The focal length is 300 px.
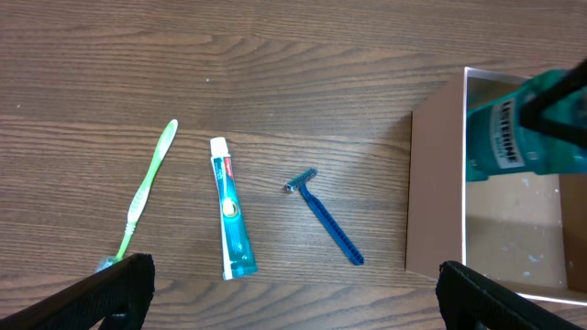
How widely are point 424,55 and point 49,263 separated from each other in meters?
0.48

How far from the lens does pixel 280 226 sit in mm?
318

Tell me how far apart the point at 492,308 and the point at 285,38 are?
0.36 metres

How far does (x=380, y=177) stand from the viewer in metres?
0.34

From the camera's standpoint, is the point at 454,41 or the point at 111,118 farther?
the point at 454,41

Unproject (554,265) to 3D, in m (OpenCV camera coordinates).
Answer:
(0.289, 0.110, 0.328)

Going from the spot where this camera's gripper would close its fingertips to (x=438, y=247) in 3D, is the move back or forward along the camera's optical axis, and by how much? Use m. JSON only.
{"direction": "forward", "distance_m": 0.163}

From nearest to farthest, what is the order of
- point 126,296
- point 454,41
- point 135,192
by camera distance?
1. point 126,296
2. point 135,192
3. point 454,41

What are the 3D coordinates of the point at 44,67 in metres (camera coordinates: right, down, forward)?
(-0.287, -0.113, 0.338)

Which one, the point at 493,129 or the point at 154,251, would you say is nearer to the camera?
the point at 493,129

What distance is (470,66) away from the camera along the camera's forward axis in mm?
377

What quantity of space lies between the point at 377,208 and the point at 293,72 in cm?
18.6

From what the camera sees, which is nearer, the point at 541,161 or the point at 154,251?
the point at 541,161

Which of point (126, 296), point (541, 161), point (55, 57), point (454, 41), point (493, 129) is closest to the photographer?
point (126, 296)

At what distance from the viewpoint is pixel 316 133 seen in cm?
34.4

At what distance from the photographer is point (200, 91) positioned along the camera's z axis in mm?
345

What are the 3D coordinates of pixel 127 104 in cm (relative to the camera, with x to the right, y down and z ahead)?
(-18.9, -7.0, 33.5)

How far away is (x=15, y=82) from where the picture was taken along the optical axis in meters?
0.33

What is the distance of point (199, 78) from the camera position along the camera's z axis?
13.69 inches

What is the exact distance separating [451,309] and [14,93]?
0.45 metres

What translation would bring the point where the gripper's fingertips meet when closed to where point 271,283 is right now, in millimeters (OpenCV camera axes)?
(-23, 87, 211)

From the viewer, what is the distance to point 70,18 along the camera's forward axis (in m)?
0.35

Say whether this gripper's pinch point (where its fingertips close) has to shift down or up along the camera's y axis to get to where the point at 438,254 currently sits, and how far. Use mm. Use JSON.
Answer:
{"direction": "down", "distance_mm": 43}

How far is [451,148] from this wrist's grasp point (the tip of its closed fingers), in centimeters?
22.1

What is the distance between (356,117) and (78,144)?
1.022 feet

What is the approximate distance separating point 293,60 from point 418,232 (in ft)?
0.79

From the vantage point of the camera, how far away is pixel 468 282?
79mm
